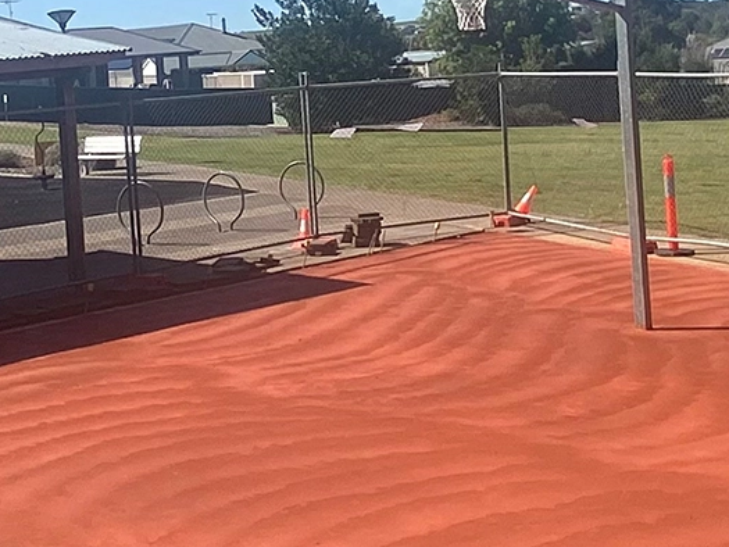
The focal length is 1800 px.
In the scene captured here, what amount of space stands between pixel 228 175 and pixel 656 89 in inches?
888

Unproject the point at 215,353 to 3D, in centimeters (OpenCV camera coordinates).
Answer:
(-138, 74, 1671)

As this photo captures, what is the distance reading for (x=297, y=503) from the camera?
11.4 meters

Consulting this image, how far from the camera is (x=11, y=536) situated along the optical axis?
11.1 metres

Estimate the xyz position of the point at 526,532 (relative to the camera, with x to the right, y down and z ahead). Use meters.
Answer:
(0.96, 1.53, 10.53)

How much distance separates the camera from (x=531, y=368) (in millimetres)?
15458

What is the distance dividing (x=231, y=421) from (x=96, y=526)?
2.77 m

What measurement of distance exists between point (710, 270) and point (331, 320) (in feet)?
15.4

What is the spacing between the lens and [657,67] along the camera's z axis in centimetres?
5975

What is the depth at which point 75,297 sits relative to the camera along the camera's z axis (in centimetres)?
2025

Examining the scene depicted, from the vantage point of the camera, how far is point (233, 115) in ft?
201

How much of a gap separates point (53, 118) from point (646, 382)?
1232cm

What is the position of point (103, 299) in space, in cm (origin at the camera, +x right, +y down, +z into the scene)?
(-292, 29, 2021)

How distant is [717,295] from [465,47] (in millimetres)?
35317

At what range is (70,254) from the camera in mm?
21243

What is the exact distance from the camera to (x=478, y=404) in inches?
556

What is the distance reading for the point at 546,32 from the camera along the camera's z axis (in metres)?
53.0
